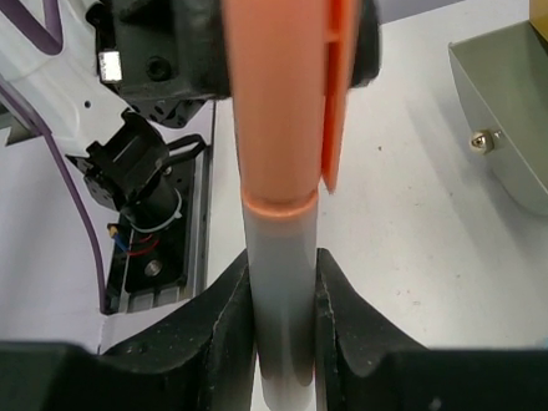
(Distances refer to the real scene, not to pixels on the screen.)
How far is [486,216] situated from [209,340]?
0.432 meters

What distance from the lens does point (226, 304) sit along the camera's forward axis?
3.87 inches

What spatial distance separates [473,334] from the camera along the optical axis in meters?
0.391

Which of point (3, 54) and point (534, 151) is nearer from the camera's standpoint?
point (3, 54)

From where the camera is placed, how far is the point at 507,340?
1.240ft

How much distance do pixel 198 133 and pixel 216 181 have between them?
0.286 ft

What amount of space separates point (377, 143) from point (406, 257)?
6.29 inches

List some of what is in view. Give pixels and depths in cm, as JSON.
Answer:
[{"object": "cap", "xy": [278, 49], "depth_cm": 6.5}, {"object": "grey-green bottom drawer", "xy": [546, 117], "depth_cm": 47.0}]

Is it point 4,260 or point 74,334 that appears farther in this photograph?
point 4,260

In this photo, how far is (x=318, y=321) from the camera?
95mm

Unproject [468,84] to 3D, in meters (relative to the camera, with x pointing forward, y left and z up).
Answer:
(0.446, -0.184, 0.114)

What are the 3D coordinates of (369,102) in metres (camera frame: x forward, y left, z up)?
(0.612, -0.122, 0.130)

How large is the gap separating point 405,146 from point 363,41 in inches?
19.07

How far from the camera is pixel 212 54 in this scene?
81mm

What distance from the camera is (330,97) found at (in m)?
0.078

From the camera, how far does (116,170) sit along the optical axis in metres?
0.476

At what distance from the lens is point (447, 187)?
1.609 ft

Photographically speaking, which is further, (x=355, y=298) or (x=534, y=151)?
(x=534, y=151)
